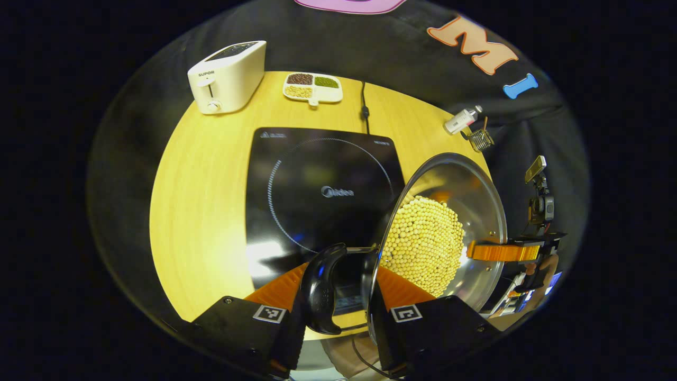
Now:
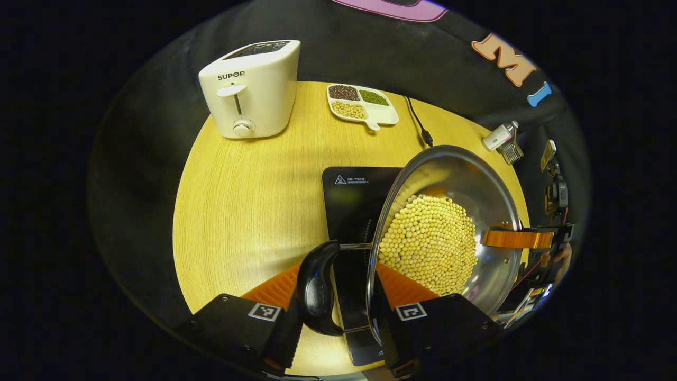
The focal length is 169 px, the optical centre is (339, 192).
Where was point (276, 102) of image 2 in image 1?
[236, 88]
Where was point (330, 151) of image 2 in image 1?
[274, 122]
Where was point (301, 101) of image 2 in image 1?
[263, 86]
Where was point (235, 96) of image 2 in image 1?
[208, 86]
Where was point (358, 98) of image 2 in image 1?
[311, 83]
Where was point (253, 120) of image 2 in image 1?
[220, 101]
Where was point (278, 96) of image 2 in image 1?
[237, 84]
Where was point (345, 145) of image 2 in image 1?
[286, 117]
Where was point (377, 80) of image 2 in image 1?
[336, 68]
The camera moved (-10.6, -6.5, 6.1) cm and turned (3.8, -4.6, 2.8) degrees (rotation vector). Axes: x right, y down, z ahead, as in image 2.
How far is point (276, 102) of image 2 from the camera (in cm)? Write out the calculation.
Same point in image 1: (236, 88)
Lens distortion: too large to triangulate
Depth by eye ≈ 19.1 cm
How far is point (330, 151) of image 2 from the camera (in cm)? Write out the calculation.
Same point in image 1: (274, 122)
Lens distortion: too large to triangulate
Depth by eye ≈ 26.9 cm
